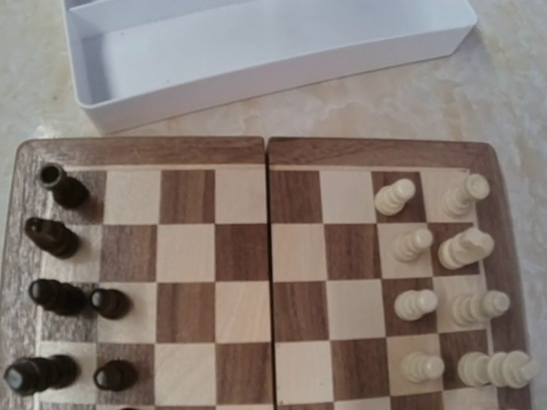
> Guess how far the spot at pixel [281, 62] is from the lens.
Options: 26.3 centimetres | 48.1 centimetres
26.3 centimetres
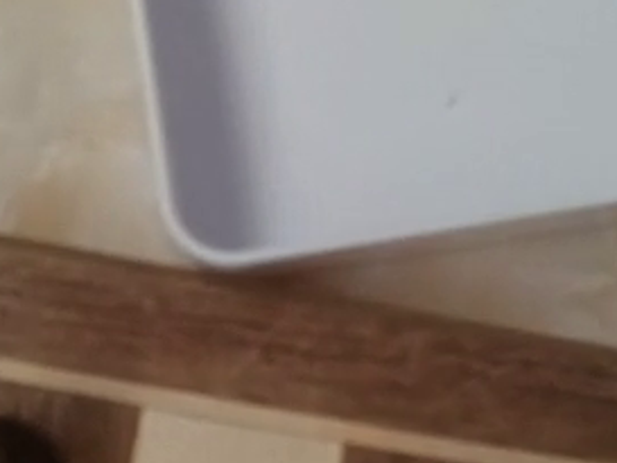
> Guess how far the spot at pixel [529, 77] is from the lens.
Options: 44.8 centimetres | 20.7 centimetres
20.7 centimetres
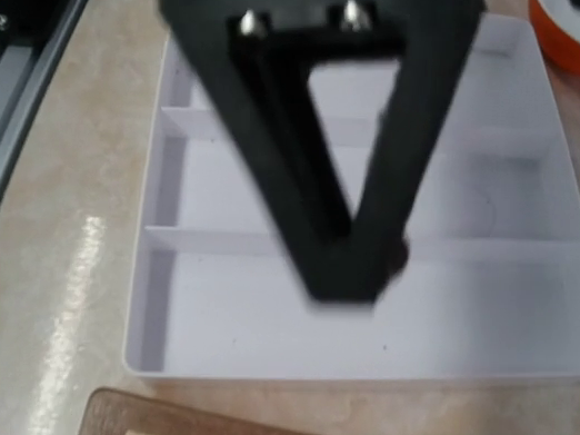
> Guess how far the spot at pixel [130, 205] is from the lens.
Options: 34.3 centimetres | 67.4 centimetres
34.3 centimetres
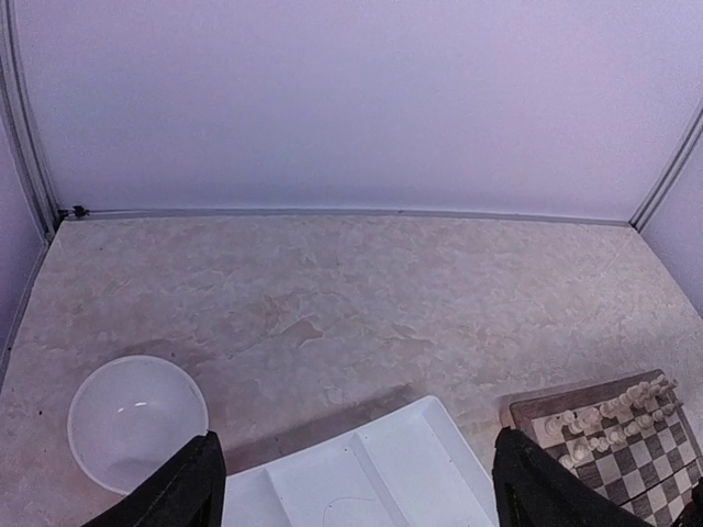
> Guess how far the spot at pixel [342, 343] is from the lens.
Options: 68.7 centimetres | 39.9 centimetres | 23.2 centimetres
39.9 centimetres
